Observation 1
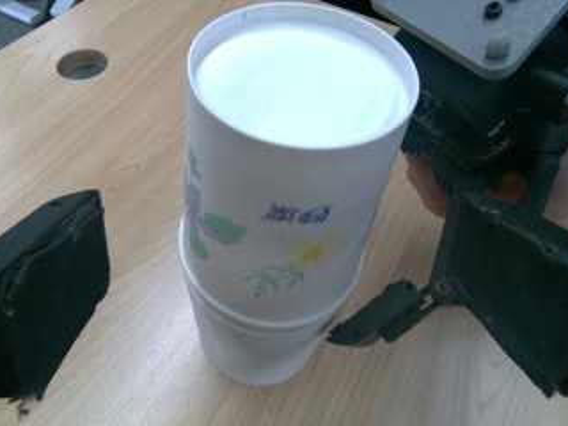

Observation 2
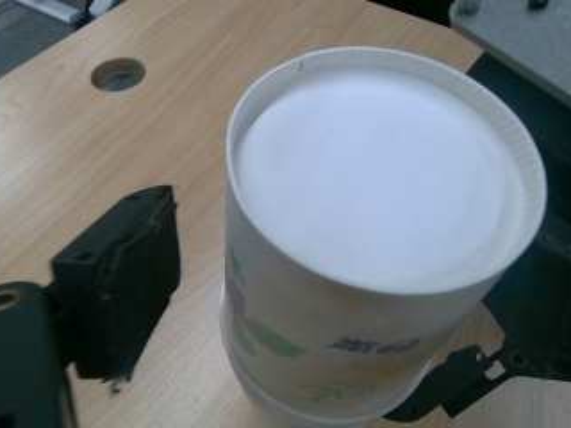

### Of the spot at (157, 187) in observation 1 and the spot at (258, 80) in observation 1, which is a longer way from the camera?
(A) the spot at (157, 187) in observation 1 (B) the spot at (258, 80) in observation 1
(A) the spot at (157, 187) in observation 1

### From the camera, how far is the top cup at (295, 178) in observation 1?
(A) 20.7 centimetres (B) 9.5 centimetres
(B) 9.5 centimetres

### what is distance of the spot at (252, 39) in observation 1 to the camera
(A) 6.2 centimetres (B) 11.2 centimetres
(B) 11.2 centimetres

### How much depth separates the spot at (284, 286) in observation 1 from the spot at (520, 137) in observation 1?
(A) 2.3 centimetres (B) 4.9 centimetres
(A) 2.3 centimetres

